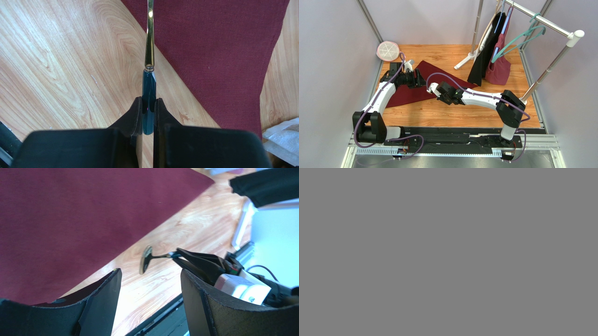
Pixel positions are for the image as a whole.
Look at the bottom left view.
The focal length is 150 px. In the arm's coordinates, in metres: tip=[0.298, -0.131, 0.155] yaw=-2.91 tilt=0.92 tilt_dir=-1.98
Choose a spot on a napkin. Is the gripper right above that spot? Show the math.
Napkin: at (70, 220)
Where the gripper would land: (99, 251)
Error right in the picture: about -0.041 m
Error up in the picture: about 0.052 m
Picture right, in the arm's axes = (cos(yaw), sin(yaw)) = (cos(-2.91), sin(-2.91)) = (-0.973, -0.230)
Picture up, in the arm's axes = (-sin(yaw), cos(yaw)) = (0.230, -0.973)
Move = error right * picture right + error up * picture up = -0.041 * (-0.973, -0.230) + 0.052 * (0.230, -0.973) = (0.052, -0.041) m
Goal = tip + move = (0.298, -0.131) + (0.052, -0.041) = (0.350, -0.172) m
Length of the move = sqrt(0.052^2 + (-0.041)^2) = 0.066 m
Lined up (within 0.02 m)? 0.066 >= 0.02, so no
